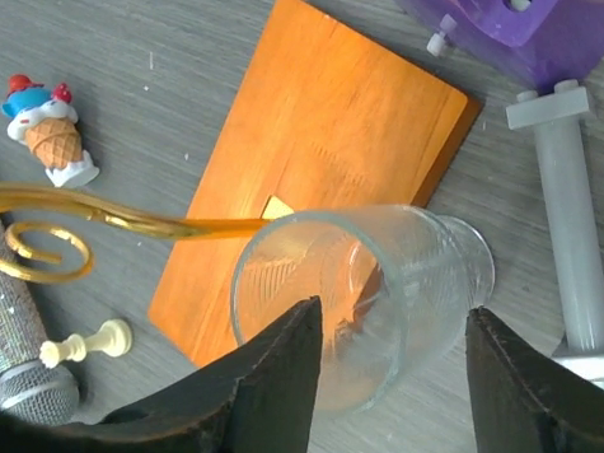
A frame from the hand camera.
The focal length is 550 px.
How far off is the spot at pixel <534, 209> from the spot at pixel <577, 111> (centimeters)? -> approx 5.5 cm
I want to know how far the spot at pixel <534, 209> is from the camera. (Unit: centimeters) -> Somewhere near 24.1 cm.
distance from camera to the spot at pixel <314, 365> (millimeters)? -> Roughly 142 mm.
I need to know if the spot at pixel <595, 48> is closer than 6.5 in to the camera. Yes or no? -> no
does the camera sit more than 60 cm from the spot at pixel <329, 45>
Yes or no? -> no
